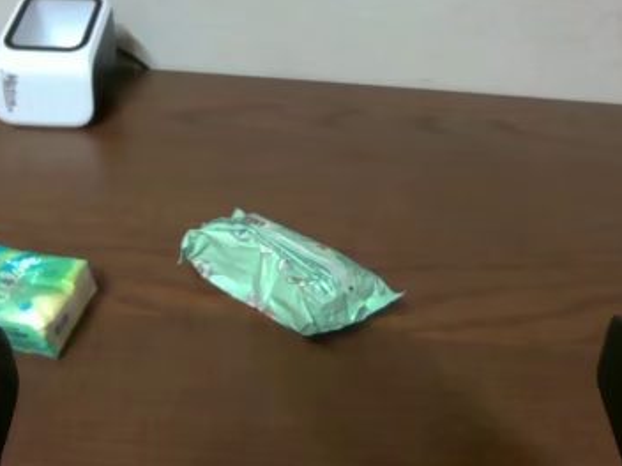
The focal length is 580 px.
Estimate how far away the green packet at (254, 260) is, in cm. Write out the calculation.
Real size ≈ 10.8 cm
Endpoints: (194, 230), (366, 316)
Apparent size = √((366 - 194)² + (316 - 230)²) = 192 px
Distance = focal length · real size / apparent size = 580 · 10.8 / 192 = 32.6 cm
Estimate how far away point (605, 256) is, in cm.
37.7
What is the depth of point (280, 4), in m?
0.558
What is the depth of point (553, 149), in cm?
49.9
